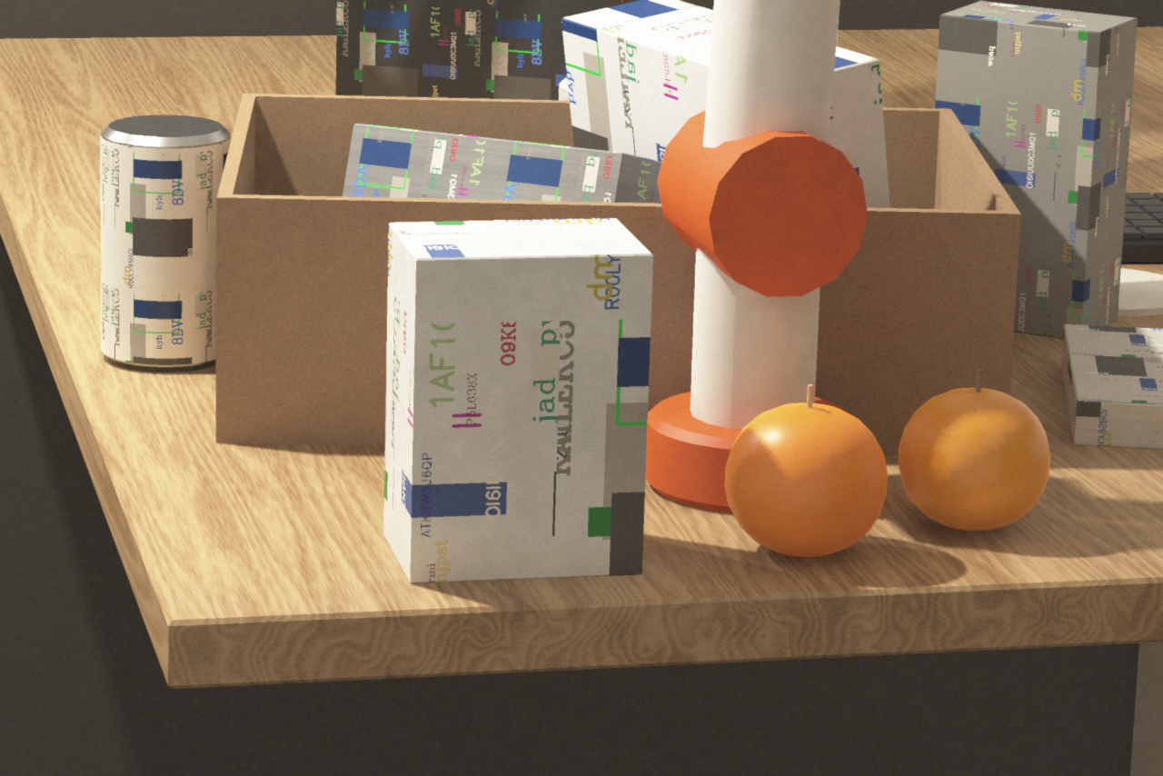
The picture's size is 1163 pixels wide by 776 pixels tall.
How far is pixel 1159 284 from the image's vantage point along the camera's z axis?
222.8 centimetres

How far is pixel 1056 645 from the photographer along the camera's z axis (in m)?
1.706

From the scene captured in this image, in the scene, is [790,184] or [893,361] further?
[893,361]

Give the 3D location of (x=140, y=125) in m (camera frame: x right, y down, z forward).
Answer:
(-0.224, -0.133, 1.988)

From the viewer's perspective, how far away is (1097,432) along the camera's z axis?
1.908 m

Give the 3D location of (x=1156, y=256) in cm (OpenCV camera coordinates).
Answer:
(33.6, -7.7, 229.3)

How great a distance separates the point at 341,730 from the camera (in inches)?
122.28

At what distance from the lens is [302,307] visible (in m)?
1.855

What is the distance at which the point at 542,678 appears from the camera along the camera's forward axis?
3.133 meters

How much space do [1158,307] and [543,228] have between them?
58.8 cm

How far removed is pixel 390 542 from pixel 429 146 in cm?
33.6

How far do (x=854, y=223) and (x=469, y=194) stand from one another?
0.908ft

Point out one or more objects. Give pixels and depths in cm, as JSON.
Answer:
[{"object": "can", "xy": [160, 241], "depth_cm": 197.2}]

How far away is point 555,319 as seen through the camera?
1652mm

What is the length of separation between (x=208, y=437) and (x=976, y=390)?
377 millimetres

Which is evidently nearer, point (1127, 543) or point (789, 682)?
point (1127, 543)

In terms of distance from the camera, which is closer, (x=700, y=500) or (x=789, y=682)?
(x=700, y=500)

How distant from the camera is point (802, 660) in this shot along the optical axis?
3179 millimetres
